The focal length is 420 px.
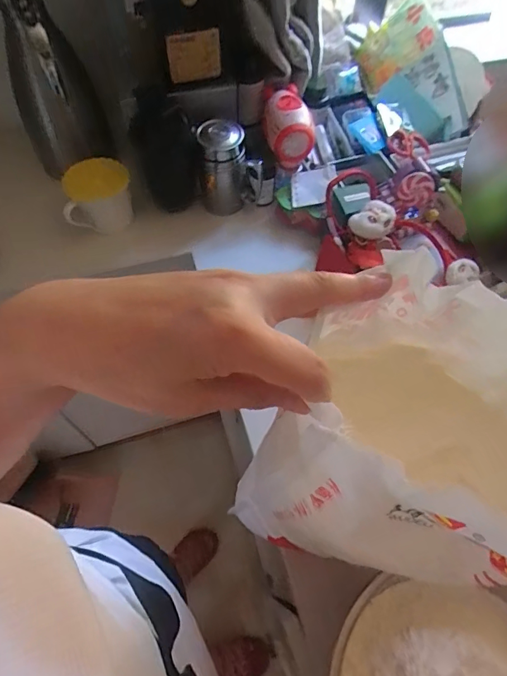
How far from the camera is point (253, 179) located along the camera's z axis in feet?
2.276

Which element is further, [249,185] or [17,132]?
[17,132]

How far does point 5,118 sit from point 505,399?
0.933 meters

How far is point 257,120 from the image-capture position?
74.1cm

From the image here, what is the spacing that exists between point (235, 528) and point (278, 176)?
1149 millimetres

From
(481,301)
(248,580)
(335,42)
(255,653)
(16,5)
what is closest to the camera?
(481,301)

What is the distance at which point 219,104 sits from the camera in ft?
2.257

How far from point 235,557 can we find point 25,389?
4.558ft

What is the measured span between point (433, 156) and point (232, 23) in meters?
0.390

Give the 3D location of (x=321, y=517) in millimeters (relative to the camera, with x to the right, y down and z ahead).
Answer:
(44, 116, 270)

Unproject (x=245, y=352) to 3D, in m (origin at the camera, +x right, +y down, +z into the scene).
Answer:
(-0.003, 0.006, 0.171)

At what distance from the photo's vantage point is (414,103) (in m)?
0.789

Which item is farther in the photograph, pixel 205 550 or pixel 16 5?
pixel 205 550

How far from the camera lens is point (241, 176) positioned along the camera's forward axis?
684mm

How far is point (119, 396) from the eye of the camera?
18.4 cm

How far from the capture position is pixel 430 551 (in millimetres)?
267

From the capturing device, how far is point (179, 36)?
0.579 metres

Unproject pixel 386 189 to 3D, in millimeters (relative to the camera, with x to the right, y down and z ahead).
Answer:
(196, -219, 617)

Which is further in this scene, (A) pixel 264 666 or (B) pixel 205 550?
(B) pixel 205 550

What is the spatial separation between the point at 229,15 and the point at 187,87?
112mm

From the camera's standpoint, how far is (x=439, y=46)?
29.86 inches

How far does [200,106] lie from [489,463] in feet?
2.135

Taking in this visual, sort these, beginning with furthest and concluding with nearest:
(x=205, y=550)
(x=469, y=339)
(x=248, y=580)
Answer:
1. (x=248, y=580)
2. (x=205, y=550)
3. (x=469, y=339)
